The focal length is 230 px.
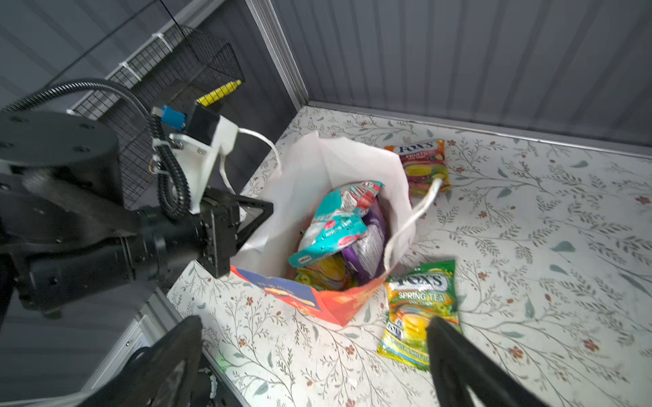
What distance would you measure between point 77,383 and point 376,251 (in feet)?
2.571

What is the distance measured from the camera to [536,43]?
39.0cm

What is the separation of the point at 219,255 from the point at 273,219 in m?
0.110

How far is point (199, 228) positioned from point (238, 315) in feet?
1.282

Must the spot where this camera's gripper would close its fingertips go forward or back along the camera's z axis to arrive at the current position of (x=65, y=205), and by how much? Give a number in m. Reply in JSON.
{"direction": "forward", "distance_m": 0.022}

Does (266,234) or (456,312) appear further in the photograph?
(456,312)

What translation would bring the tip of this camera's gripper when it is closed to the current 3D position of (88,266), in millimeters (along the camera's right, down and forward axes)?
(-150, -10, 55)

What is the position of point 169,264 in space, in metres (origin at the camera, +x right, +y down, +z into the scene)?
(-0.124, 0.051, 0.193)

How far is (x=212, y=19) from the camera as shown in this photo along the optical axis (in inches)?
21.77

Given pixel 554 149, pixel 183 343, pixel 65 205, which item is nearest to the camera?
pixel 183 343

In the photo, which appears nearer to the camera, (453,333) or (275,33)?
(453,333)

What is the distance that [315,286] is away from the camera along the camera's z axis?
13.78 inches

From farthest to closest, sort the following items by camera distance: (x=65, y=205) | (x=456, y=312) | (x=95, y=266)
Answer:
(x=456, y=312), (x=95, y=266), (x=65, y=205)

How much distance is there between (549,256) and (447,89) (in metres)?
0.374

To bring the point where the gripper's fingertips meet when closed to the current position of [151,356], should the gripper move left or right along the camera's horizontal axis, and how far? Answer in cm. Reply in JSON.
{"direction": "left", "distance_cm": 4.7}

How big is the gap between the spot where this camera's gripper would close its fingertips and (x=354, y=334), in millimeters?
385

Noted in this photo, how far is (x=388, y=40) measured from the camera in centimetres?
52.5

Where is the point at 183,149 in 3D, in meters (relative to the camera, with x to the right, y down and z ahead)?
(-0.118, -0.042, 0.205)

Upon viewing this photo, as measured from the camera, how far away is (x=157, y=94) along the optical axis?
1.639 feet

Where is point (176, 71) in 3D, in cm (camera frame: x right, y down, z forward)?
(-31.4, -26.9, 51.5)

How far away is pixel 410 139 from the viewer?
0.596m

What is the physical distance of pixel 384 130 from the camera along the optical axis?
2.096ft

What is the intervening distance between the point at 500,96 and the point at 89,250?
0.680m

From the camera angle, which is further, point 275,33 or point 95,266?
point 275,33

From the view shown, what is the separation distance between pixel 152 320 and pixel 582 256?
2.980 ft

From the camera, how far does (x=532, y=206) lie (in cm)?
42.5

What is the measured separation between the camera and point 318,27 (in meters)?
0.601
